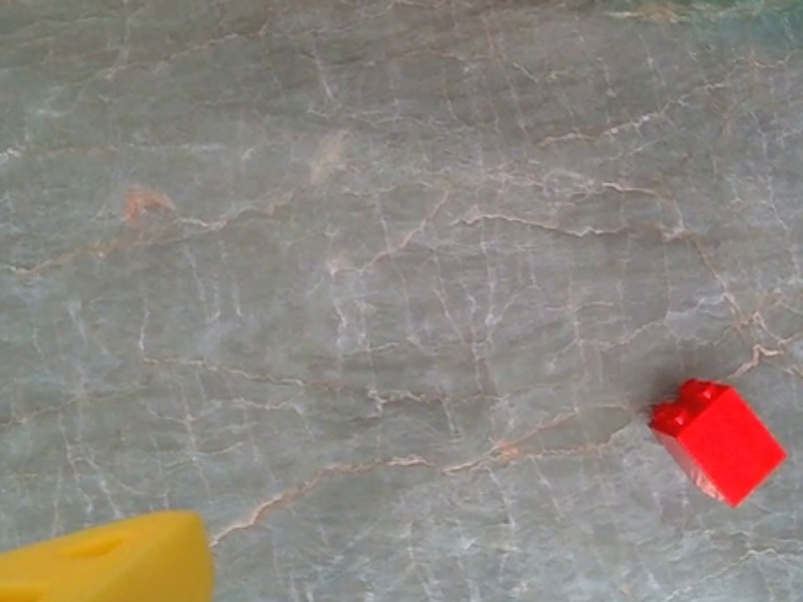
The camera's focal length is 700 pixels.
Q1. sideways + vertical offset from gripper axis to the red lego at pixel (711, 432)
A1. 8.0 centimeters to the right / 10.3 centimeters down

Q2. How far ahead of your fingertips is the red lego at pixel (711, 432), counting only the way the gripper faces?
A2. ~16.0 centimeters

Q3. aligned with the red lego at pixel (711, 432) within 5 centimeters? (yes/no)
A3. no

